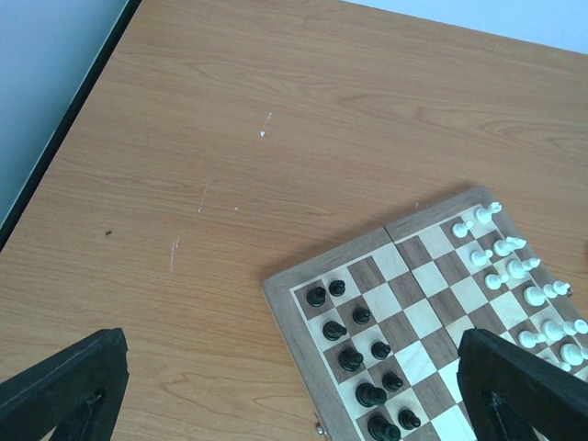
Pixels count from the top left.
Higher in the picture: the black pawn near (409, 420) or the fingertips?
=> In the picture, the fingertips appear higher than the black pawn near (409, 420).
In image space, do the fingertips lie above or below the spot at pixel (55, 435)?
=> The fingertips appear above the spot at pixel (55, 435) in the photo.
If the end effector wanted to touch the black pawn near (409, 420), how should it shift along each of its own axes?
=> It's 9.9 centimetres right, 20.7 centimetres down and 13.2 centimetres forward.
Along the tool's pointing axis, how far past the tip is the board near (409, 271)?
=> Still 23.9 centimetres.
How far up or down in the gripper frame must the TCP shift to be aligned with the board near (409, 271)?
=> In the gripper's frame, the vertical correction needed to align with the board near (409, 271) is 12.7 centimetres down.
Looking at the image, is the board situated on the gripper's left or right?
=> It's right for the board.
